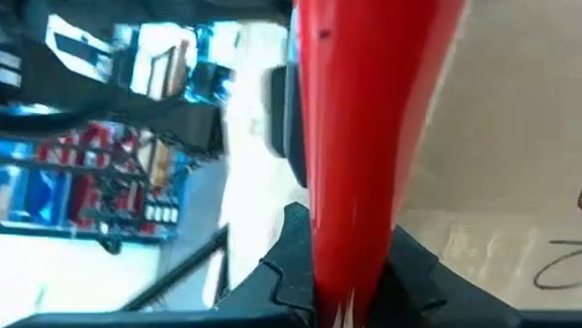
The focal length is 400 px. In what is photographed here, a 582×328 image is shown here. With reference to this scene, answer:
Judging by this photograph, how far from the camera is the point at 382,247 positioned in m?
0.068

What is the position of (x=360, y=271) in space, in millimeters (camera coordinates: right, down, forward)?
(12, 19, 70)

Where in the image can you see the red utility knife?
(375,87)

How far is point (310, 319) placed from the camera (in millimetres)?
62

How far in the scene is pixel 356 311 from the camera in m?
0.078

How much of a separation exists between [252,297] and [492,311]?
35mm

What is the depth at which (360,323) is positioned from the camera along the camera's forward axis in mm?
81

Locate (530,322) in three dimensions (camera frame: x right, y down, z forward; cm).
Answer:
(2.1, 1.4, 3.4)

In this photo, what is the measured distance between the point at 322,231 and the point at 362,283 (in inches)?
0.55

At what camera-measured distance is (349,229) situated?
6.4cm

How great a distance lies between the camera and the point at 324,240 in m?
0.067

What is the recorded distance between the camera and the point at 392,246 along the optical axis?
0.080 metres

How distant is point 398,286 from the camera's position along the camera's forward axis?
67 mm
